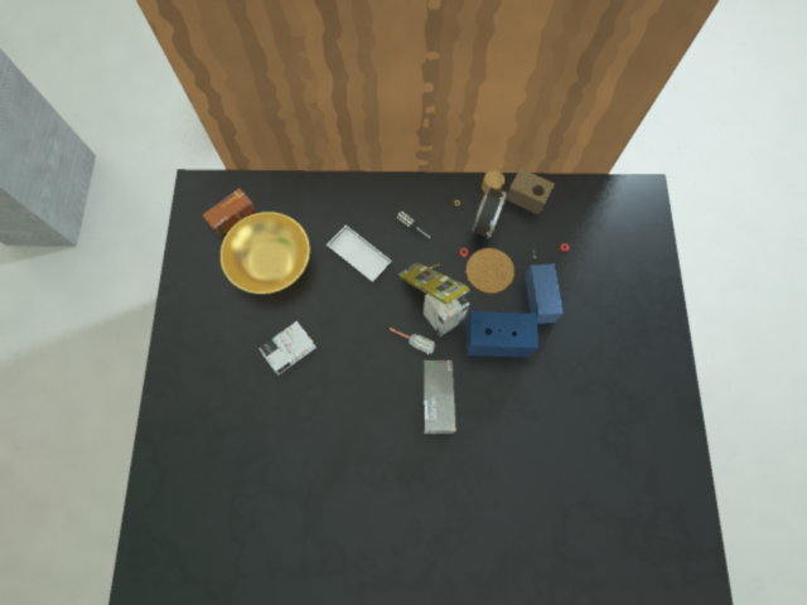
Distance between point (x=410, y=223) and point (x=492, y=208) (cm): 15
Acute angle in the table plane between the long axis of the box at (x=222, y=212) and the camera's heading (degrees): 48
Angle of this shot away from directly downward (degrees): 19
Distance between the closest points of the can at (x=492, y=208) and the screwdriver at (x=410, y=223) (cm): 8
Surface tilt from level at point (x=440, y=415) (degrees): 20
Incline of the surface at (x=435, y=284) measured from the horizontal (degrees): 50
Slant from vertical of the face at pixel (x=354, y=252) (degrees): 89
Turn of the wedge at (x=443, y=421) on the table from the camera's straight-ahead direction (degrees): 0
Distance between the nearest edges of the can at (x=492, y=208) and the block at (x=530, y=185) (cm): 2
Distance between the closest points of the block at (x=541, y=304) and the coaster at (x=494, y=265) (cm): 2
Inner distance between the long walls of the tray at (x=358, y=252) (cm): 5
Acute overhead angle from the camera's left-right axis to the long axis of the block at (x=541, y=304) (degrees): 86
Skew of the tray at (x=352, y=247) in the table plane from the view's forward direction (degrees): 50
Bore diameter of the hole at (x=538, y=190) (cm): 2
